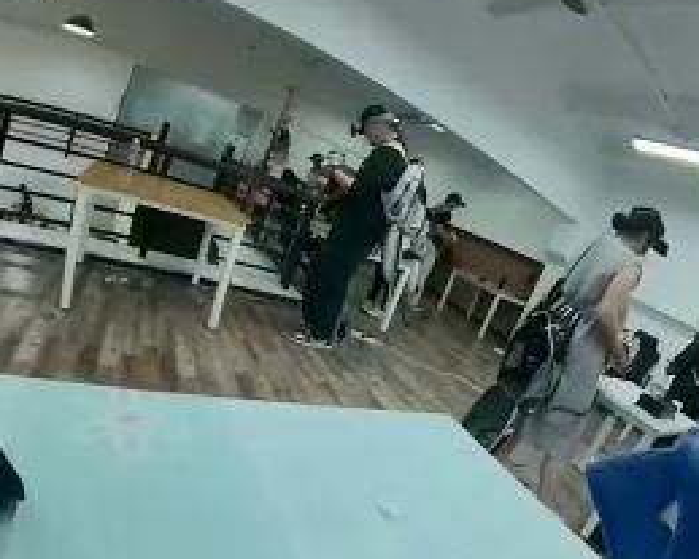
Depth-wise, of the point at (x=344, y=360) and the point at (x=176, y=414), the nearer is the point at (x=176, y=414).
Given the point at (x=643, y=47) and the point at (x=573, y=433), the farther one from the lens is the point at (x=643, y=47).
A straight line from the point at (x=344, y=360) to the point at (x=176, y=414) would be 8.1 ft long.
The straight-line distance between the point at (x=573, y=433) and the point at (x=290, y=347) is 6.3 ft.
